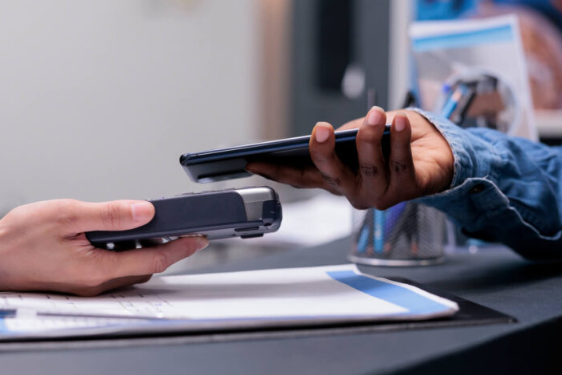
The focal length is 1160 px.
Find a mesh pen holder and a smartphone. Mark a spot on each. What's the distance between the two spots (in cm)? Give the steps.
Mesh pen holder: at (399, 236), depth ≈ 92.5 cm
Smartphone: at (270, 154), depth ≈ 76.5 cm
Offset in the image plane ≈ 12.5 cm
Depth offset = 92.5 - 76.5 = 16.0 cm
Total distance = √(offset in the image plane² + depth offset²) = √(12.5² + 16.0²) = 20.3 cm
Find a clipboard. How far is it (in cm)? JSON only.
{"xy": [219, 335], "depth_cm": 63.6}
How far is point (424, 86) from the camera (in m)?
1.080
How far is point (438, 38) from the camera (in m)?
1.065
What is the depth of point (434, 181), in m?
0.806
